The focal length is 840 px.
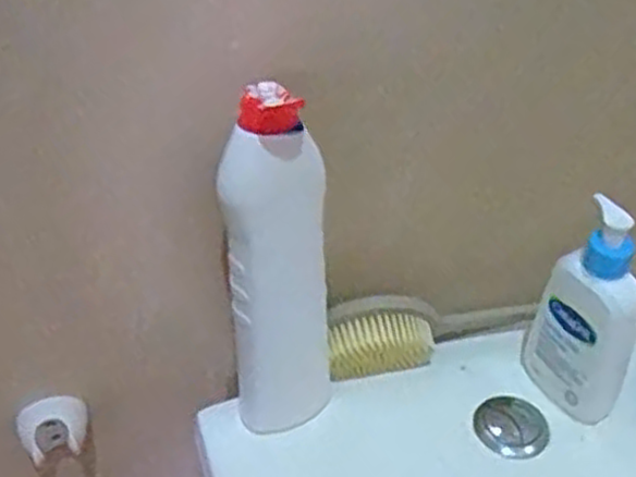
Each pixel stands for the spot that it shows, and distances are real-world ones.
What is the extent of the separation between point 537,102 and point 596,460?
0.876 ft

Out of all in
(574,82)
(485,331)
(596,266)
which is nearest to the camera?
(596,266)

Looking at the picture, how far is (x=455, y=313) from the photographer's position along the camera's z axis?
680 mm

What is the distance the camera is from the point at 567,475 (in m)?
0.593

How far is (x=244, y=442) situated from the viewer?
0.609 m

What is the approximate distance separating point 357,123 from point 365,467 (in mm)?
250

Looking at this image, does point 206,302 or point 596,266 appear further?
point 206,302

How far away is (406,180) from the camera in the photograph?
62.9 cm

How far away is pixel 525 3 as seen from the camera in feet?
1.912

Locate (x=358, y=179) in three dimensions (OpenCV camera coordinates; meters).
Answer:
(0.030, -0.044, 0.614)

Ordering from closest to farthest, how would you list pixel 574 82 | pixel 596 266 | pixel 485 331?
pixel 596 266
pixel 574 82
pixel 485 331

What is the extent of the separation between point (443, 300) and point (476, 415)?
0.325 feet

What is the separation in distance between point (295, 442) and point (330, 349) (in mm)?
73

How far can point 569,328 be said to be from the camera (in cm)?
59.1

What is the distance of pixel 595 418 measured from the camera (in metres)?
0.618

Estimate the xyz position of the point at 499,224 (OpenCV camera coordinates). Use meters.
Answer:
(0.145, -0.011, 0.666)

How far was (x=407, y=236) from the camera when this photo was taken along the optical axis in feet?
2.134

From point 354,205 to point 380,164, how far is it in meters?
0.036

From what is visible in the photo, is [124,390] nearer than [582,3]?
No

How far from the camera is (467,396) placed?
2.092ft

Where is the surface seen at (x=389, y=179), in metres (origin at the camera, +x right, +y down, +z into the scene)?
(0.053, -0.044, 0.623)

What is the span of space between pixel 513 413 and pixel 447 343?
7.9cm
